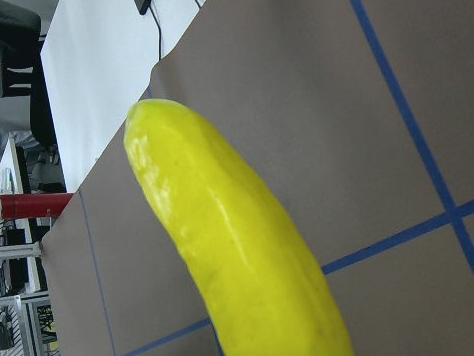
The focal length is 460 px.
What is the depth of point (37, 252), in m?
1.320
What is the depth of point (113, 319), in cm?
96.1
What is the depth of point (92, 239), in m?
1.021
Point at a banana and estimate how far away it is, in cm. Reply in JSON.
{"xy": [283, 337], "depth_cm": 13.4}
